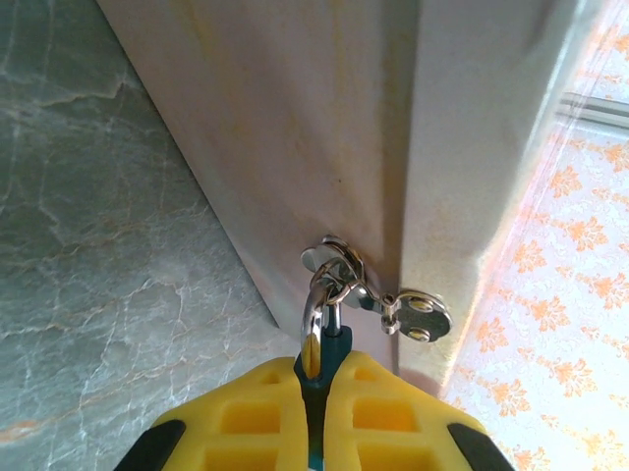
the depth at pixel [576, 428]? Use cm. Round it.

around 55 centimetres

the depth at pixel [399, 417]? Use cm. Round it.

around 7 centimetres

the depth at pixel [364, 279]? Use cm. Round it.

around 8 centimetres

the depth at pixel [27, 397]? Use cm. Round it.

around 10 centimetres

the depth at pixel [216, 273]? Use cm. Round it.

around 15 centimetres

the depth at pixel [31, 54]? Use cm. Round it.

around 7 centimetres

